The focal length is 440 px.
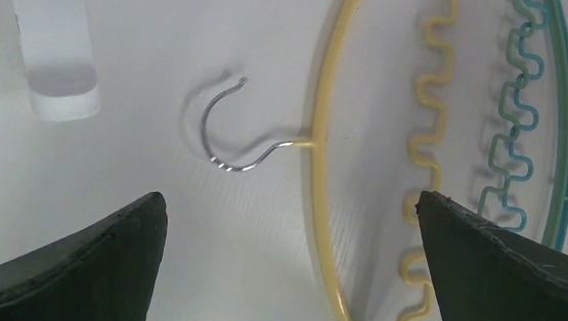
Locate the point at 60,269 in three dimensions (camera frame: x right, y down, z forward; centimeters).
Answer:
(-4.3, 2.1, 8.6)

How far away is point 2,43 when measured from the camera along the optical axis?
20.6 cm

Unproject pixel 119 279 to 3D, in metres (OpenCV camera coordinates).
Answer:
(-0.041, 0.029, 0.110)

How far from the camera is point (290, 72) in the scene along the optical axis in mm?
281

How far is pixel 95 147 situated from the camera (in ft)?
0.752

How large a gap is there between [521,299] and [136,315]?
9.6cm

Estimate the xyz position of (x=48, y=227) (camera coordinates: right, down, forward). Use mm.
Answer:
(-117, 33, 221)

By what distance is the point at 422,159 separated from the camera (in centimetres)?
34.1

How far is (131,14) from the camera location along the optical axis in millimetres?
233

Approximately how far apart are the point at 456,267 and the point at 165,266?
0.180 meters

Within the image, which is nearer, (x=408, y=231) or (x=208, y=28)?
(x=208, y=28)

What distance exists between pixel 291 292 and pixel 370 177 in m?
0.099

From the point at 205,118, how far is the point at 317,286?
13.9 centimetres

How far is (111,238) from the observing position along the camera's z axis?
0.105 metres

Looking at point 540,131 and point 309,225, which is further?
point 540,131

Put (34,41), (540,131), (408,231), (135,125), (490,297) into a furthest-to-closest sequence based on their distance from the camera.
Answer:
1. (540,131)
2. (408,231)
3. (135,125)
4. (34,41)
5. (490,297)

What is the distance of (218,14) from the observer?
25.5cm

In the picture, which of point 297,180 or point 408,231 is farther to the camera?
point 408,231

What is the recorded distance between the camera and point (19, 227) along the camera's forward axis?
0.215 meters

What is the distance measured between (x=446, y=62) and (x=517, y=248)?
287mm

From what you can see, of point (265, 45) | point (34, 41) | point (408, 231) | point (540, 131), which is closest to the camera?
point (34, 41)

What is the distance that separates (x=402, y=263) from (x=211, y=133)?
185mm

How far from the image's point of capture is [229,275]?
27.1 cm
